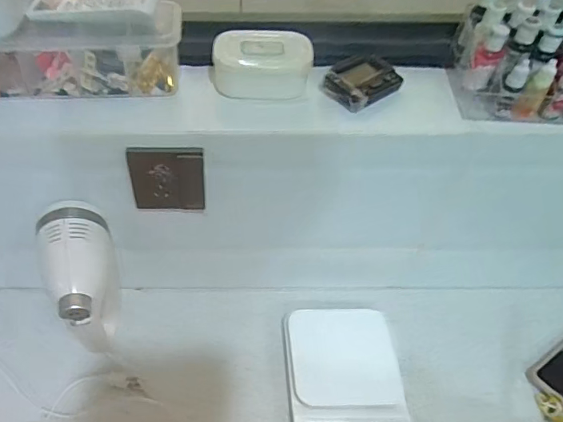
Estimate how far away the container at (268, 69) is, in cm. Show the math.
Edges: (211, 61), (313, 61)
True span ≈ 11.3 cm
Span in the image = 313 - 211 = 102 px
Focal length ≈ 460 px
Distance = focal length * true span / span in the image = 460 * 11.3 / 102 = 51.0 cm
